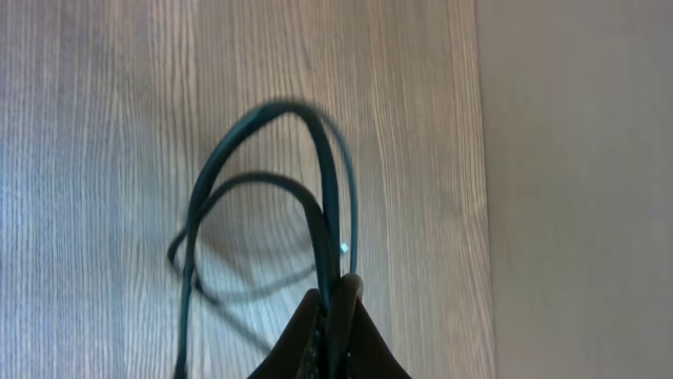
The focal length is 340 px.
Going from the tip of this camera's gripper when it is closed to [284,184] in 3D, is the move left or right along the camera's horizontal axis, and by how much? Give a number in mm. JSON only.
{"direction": "left", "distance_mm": 57}

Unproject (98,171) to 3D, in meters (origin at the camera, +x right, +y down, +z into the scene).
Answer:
(-0.219, -0.017, 0.310)

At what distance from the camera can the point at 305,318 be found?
0.075m

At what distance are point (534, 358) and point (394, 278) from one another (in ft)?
0.667

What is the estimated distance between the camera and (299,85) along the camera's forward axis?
385mm

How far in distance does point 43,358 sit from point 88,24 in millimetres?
298

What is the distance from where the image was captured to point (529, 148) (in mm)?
423

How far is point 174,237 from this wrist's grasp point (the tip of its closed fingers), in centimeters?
28.5

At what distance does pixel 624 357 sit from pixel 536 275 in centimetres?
10.9

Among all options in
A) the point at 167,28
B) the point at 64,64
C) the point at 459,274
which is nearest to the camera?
the point at 64,64

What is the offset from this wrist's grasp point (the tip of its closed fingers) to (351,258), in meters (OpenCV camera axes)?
(0.017, 0.046, 0.305)

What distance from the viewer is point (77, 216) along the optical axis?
0.994 feet

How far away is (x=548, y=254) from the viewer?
0.403 meters

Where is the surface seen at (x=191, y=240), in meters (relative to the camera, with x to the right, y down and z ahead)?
(-0.144, 0.050, 0.338)

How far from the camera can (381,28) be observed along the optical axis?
428 millimetres

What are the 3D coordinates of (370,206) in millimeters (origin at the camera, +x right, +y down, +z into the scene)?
(40, 20, 412)

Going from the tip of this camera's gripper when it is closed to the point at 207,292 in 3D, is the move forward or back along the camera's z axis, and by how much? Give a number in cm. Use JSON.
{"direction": "forward", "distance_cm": 24.6}

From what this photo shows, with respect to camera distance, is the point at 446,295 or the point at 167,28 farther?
the point at 446,295

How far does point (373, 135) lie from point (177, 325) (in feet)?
0.968

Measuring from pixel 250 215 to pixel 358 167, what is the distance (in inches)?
5.35

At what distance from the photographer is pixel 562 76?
0.384m

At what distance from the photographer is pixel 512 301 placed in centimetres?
45.0

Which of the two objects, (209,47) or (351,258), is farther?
(351,258)

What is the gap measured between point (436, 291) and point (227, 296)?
260 mm

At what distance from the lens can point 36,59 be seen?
0.297 m

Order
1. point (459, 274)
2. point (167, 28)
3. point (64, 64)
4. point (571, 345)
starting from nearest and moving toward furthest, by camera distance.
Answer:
point (64, 64)
point (167, 28)
point (571, 345)
point (459, 274)

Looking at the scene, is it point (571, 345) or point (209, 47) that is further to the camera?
point (571, 345)
